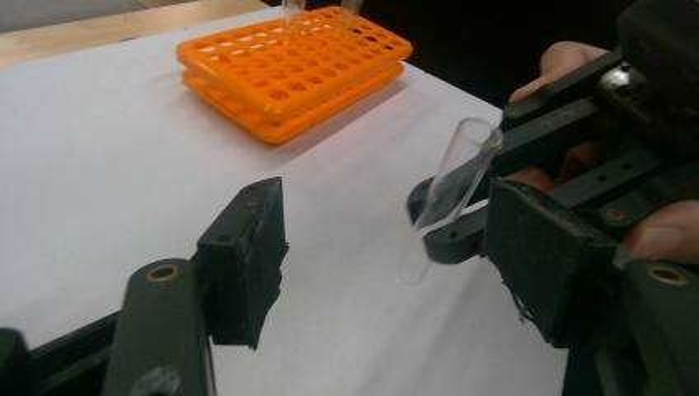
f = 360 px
Q: Which one's further back, point (243,254) or point (310,58)?
[A] point (310,58) [B] point (243,254)
A: A
Q: is the camera less than 28 cm away from point (322,368)
[A] Yes [B] No
A: A
Q: Say the depth of point (645,136).
[A] 8.4 cm [B] 13.8 cm
A: B
Q: What depth does the camera see point (126,111) at?
[A] 17.9 cm [B] 30.7 cm
A: B
Q: Which is nearer to us in this shot, point (266,340) or point (439,154)?
[A] point (439,154) [B] point (266,340)
A: B
Q: need distance point (645,136) to point (439,154)
[A] 23.2 cm [B] 11.2 cm [C] 48.4 cm
A: A
